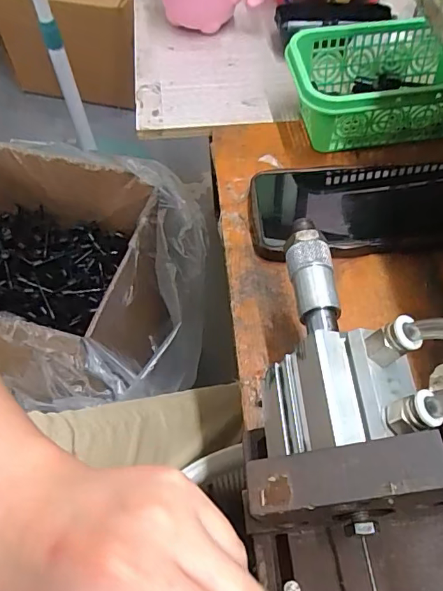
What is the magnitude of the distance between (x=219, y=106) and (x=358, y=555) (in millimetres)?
374

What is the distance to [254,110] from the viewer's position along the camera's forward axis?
17.17 inches

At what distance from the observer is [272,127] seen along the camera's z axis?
1.380ft

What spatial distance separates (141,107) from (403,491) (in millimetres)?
395

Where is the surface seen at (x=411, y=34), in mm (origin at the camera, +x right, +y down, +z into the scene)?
(158, -211, 405)

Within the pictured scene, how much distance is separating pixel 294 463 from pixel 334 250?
20.1 cm

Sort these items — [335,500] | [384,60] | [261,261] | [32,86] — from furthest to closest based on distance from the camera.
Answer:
[32,86] → [384,60] → [261,261] → [335,500]

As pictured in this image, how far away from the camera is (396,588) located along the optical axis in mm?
192

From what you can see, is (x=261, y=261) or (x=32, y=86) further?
(x=32, y=86)

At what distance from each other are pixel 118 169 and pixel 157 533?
70.0 cm

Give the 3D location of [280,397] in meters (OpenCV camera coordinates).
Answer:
(0.028, 0.049, 0.218)

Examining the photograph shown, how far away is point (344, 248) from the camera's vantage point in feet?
1.102

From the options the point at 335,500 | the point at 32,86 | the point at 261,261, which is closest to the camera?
the point at 335,500

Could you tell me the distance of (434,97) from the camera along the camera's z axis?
1.173 feet

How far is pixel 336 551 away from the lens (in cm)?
20.8

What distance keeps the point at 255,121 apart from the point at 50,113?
1376 millimetres

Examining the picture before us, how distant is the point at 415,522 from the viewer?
0.203 metres

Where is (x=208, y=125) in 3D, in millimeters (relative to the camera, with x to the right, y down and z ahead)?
(-9, -143, 426)

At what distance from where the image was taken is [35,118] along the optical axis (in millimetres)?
1589

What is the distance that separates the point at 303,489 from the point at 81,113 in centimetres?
120.6

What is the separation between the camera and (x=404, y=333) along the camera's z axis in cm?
18.3

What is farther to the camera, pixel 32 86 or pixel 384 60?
pixel 32 86
